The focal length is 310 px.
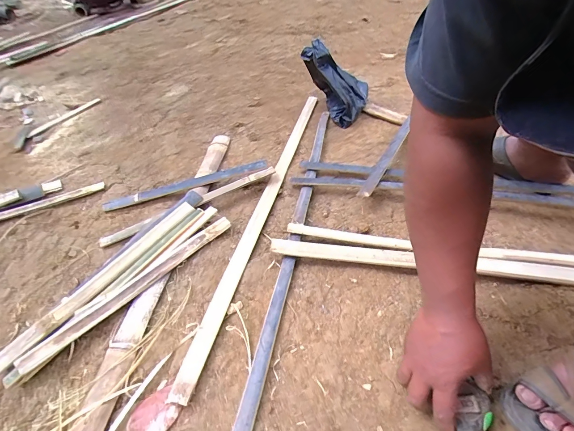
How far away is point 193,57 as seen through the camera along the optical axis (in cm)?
131.8

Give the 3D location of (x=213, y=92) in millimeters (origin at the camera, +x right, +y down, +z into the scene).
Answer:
(-258, -428, 1071)

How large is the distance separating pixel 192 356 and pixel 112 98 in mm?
1051

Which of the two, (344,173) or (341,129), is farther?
(341,129)

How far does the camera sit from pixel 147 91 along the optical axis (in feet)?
3.661

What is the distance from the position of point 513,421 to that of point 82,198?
3.088ft

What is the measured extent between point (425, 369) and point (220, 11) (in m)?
2.170

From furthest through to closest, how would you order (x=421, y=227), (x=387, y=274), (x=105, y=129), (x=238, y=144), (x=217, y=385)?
(x=105, y=129) → (x=238, y=144) → (x=387, y=274) → (x=217, y=385) → (x=421, y=227)

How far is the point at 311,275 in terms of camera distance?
1.862 feet

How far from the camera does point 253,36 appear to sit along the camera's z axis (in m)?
1.440

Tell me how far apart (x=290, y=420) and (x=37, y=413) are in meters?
0.374

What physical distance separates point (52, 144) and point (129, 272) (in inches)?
27.18

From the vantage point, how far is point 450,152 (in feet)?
0.973

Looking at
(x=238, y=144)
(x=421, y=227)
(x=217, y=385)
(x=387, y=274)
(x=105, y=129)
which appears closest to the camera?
(x=421, y=227)

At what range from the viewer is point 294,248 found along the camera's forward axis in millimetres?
579

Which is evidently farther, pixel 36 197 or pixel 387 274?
pixel 36 197

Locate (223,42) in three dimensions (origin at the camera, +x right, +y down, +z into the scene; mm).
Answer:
(-295, -800, 1422)

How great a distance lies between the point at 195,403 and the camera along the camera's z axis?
17.39 inches

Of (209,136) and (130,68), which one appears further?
(130,68)

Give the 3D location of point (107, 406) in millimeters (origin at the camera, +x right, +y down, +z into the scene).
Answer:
(-256, 271, 437)

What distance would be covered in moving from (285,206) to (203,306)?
281 mm

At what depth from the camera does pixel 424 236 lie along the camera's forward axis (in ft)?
1.153

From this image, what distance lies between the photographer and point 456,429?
0.370 meters
